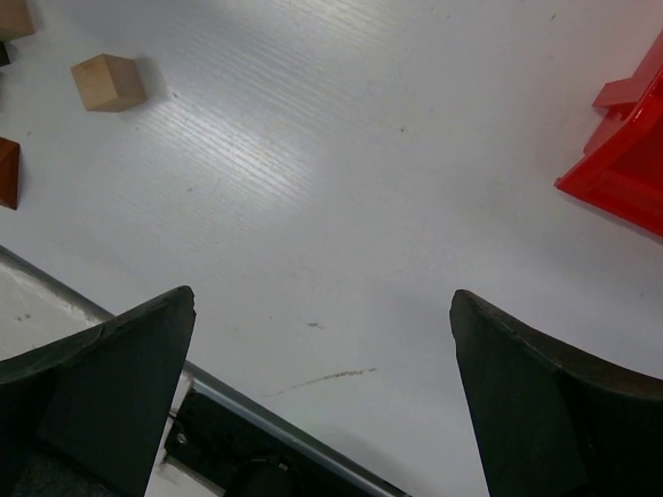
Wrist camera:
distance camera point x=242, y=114 About 311 mm from the camera.
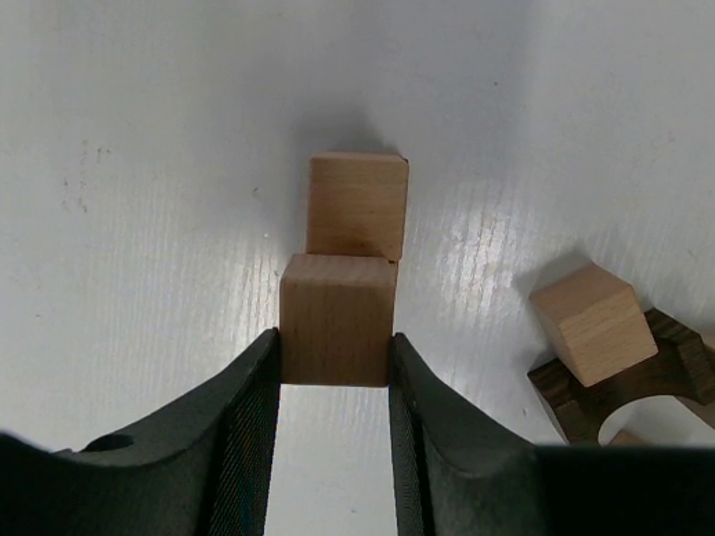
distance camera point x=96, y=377 About 223 mm from the camera.
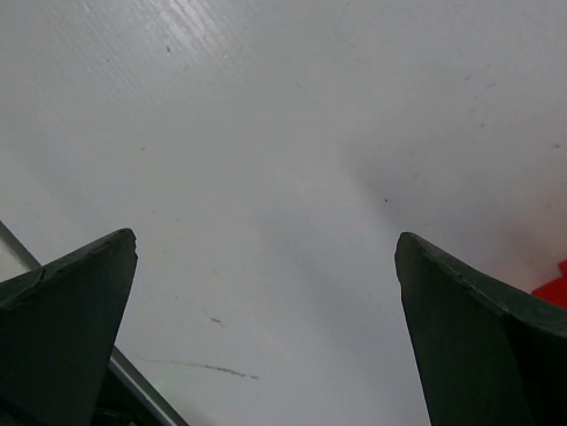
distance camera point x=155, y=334 About 363 mm from the camera.
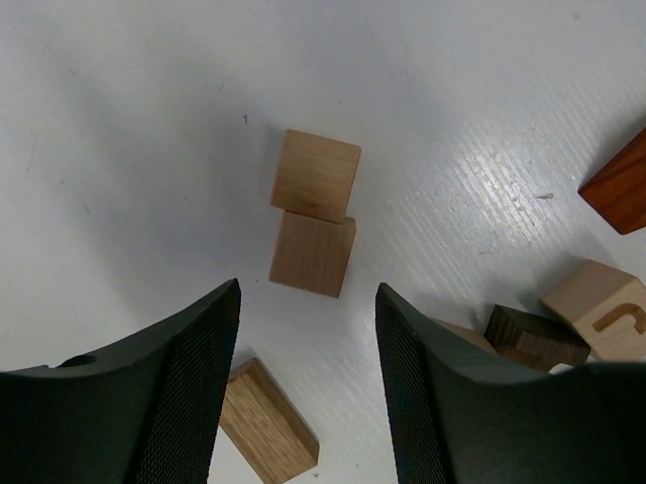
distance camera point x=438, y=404 About 66 mm from the camera.
